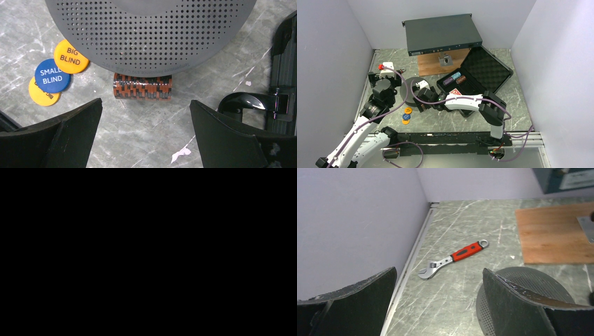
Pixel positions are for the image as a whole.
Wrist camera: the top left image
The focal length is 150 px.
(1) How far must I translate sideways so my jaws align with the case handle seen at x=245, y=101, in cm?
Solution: right: 11
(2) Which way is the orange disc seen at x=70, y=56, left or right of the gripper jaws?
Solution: left
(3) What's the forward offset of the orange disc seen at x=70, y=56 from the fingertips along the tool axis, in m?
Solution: 0.08
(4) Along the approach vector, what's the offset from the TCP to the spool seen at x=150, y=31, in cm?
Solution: 4
